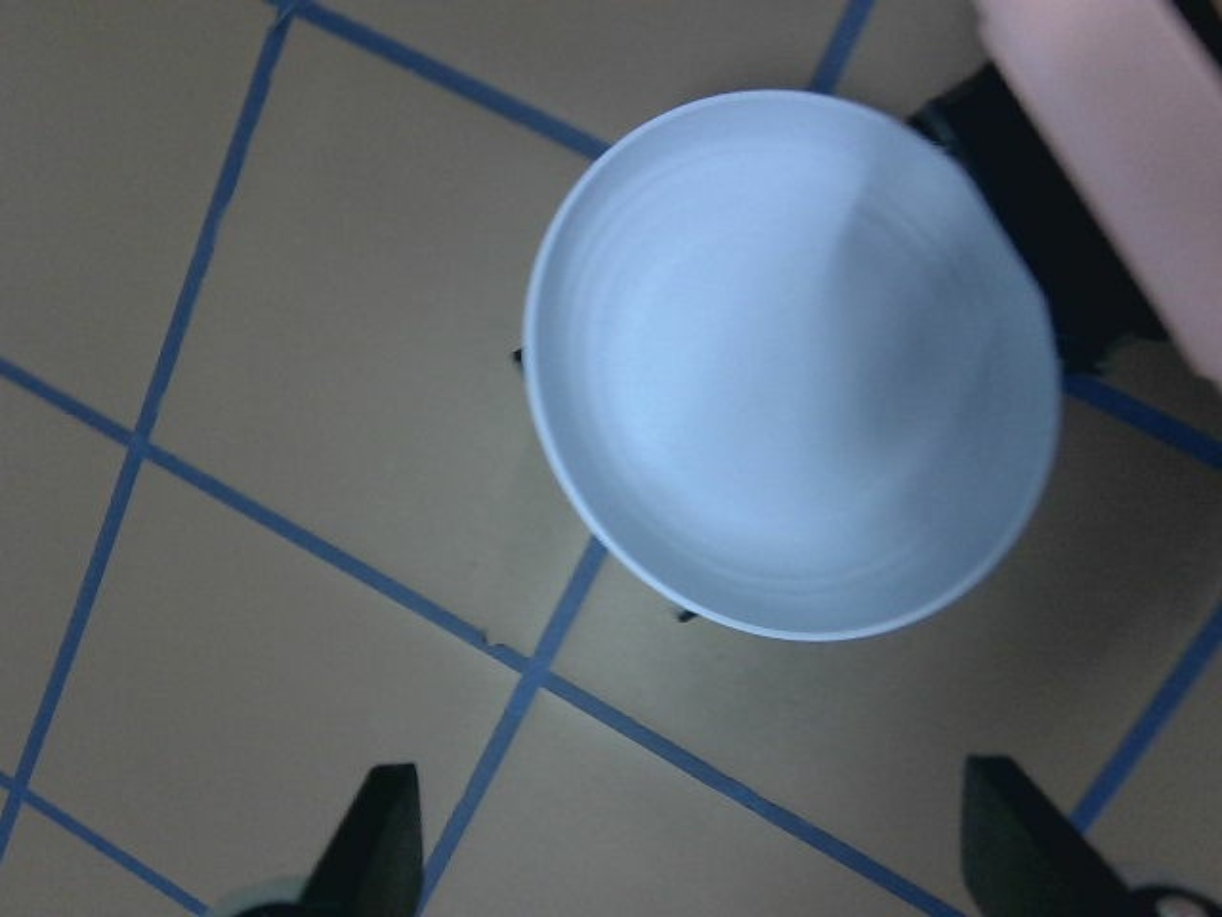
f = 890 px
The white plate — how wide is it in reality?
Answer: The physical width of the white plate comes out to 19.0 centimetres.
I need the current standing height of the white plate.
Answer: In this pose, the height of the white plate is 4.0 centimetres.
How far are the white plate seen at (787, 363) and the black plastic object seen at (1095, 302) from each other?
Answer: Going straight from the white plate seen at (787, 363) to the black plastic object seen at (1095, 302) covers 11.7 centimetres.
